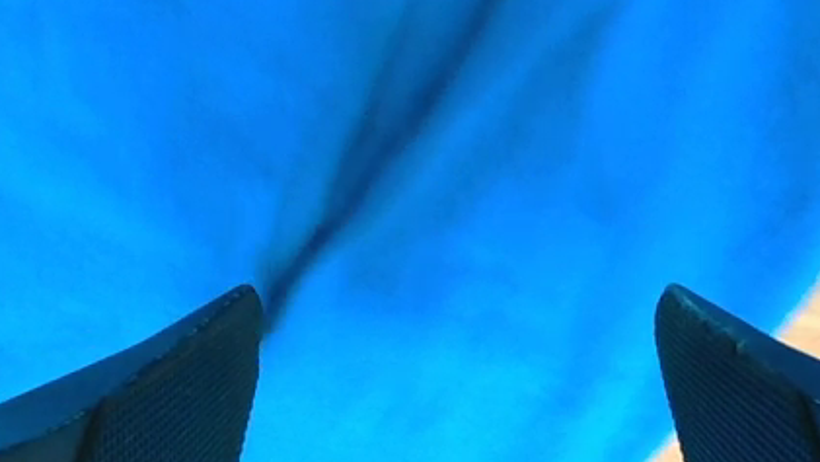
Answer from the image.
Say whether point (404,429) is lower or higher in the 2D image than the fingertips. lower
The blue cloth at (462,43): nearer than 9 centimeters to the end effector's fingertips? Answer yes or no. yes
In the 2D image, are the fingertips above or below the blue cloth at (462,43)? below
